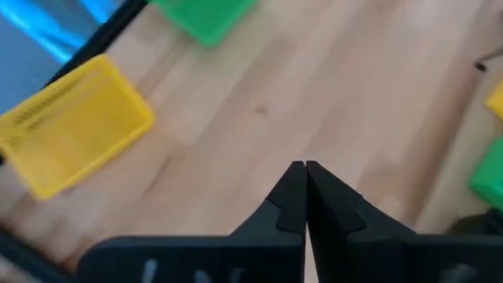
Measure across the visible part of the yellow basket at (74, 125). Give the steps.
True size ≈ 17.2 cm
Opposite edges: (14, 165), (132, 87)
Apparent size = √((132 - 14)² + (165 - 87)²) = 141 px
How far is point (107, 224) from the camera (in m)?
0.38
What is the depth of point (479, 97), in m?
0.46
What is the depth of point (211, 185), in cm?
40.7
